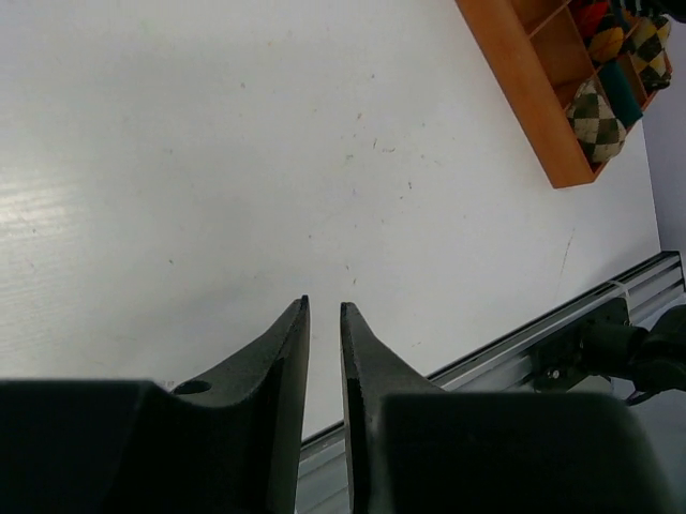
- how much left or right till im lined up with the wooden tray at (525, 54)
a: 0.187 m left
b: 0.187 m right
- b
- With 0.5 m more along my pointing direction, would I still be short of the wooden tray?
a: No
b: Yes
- a
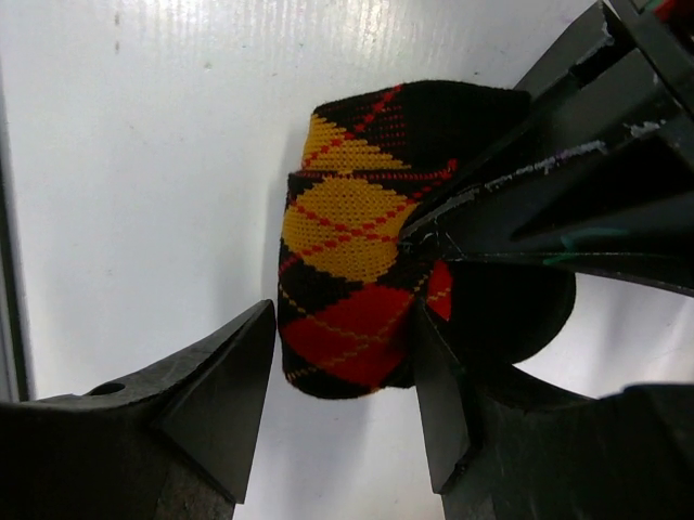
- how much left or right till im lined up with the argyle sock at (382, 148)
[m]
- 0.013 m right
